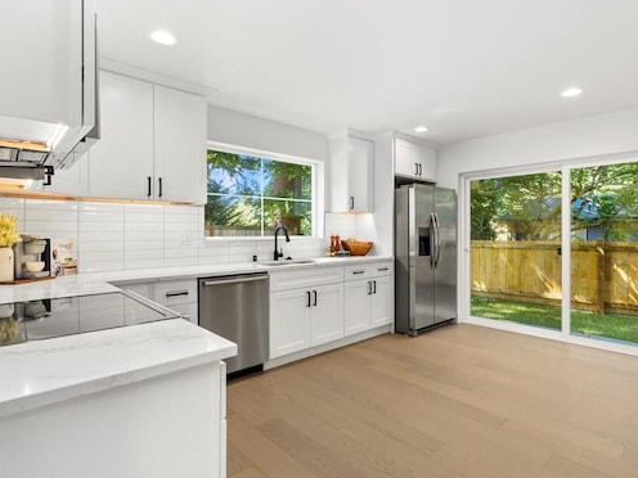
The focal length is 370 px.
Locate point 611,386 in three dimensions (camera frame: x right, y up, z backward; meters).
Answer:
(2.25, -1.13, -2.66)

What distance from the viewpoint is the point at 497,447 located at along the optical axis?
6.37 ft

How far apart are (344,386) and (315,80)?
2.37m

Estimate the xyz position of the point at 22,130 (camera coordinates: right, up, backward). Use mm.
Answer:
(-677, 249, -901)

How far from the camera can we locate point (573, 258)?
3.79 meters

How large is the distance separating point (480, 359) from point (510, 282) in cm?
150

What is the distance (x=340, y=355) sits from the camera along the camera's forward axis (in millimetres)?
3548

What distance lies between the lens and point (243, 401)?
8.56 ft

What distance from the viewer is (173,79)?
2900 mm

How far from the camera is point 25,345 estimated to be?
983mm

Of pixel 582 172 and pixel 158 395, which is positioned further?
pixel 582 172

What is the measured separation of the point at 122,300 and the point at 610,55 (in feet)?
10.6

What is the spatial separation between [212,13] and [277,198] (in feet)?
7.05

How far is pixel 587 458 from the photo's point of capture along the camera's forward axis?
1817mm

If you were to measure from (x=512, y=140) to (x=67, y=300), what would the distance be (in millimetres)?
4362

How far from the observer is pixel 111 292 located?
187 cm

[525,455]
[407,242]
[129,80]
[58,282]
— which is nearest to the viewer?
[525,455]

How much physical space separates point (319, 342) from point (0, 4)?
3175mm

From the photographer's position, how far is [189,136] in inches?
119

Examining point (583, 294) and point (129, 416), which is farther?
point (583, 294)

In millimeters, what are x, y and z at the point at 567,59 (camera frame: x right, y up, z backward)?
(1700, 1222, -2404)

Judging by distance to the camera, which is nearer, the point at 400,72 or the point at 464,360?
the point at 400,72

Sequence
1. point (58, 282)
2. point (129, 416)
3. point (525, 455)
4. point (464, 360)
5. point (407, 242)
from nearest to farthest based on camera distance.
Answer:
point (129, 416) < point (525, 455) < point (58, 282) < point (464, 360) < point (407, 242)
